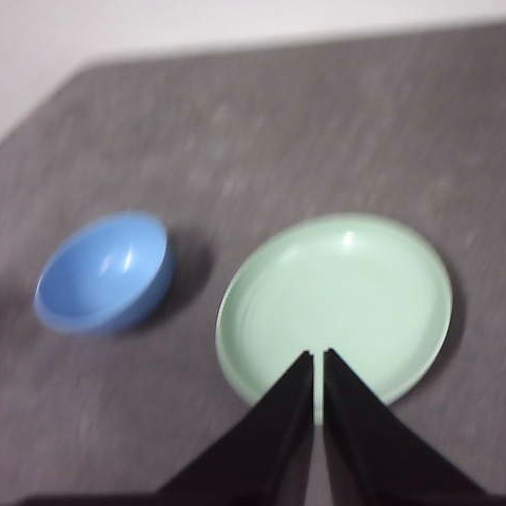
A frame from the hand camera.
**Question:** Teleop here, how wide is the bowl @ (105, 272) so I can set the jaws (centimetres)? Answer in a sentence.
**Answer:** For the bowl @ (105, 272), the width is 13.0 centimeters.

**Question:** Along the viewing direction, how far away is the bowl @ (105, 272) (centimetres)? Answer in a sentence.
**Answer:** The distance between the lens and the bowl @ (105, 272) is 51.1 centimeters.

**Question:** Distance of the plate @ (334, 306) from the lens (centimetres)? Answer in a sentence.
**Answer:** Along the camera's viewing axis, the plate @ (334, 306) is 42.4 centimeters out.

